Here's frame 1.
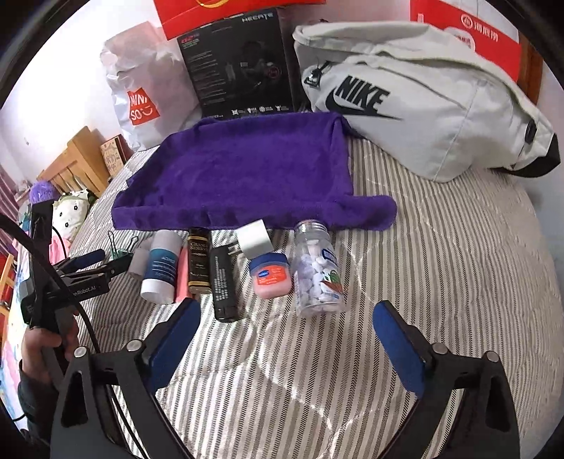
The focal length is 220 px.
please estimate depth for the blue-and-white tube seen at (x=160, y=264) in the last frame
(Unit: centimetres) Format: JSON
{"estimate_cm": 19.0}
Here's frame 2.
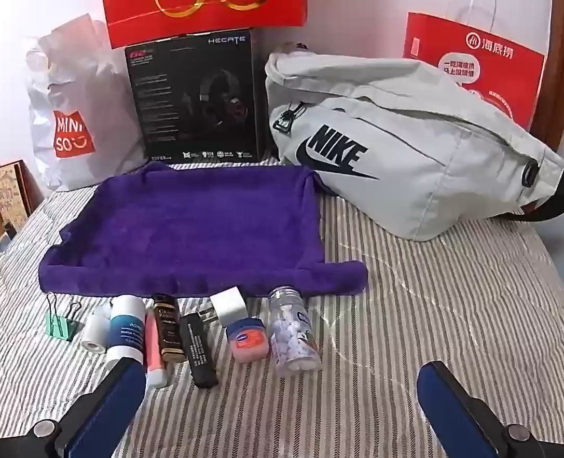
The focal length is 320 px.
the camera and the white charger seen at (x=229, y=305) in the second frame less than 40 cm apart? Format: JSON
{"estimate": true}
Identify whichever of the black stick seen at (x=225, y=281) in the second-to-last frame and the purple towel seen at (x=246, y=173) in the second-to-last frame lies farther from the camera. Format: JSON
{"estimate": "purple towel"}
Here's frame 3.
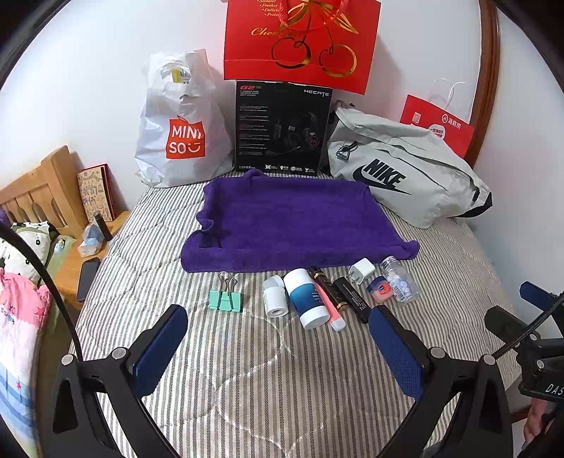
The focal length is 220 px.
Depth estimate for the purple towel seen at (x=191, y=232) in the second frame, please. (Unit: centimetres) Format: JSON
{"estimate_cm": 40.3}
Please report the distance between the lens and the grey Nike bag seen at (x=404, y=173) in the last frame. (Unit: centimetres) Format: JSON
{"estimate_cm": 38.7}
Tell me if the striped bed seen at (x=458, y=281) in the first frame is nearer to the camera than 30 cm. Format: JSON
{"estimate": true}
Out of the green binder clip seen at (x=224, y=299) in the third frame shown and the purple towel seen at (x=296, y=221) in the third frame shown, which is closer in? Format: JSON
{"estimate": "green binder clip"}
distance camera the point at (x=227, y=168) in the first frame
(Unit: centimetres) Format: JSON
{"estimate_cm": 29.9}
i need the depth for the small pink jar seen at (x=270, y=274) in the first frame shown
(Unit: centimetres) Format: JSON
{"estimate_cm": 18.2}
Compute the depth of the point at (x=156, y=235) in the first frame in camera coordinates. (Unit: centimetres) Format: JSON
{"estimate_cm": 21.0}
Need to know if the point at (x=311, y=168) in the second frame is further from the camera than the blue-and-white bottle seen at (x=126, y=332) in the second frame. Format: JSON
{"estimate": true}
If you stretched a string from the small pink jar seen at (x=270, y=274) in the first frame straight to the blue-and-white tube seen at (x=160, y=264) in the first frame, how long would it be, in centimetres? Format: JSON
{"estimate_cm": 11.2}
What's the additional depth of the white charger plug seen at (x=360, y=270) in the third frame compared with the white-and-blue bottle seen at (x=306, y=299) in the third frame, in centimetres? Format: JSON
{"estimate_cm": 4.9}
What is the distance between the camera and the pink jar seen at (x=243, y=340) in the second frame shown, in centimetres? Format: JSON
{"estimate_cm": 26.6}
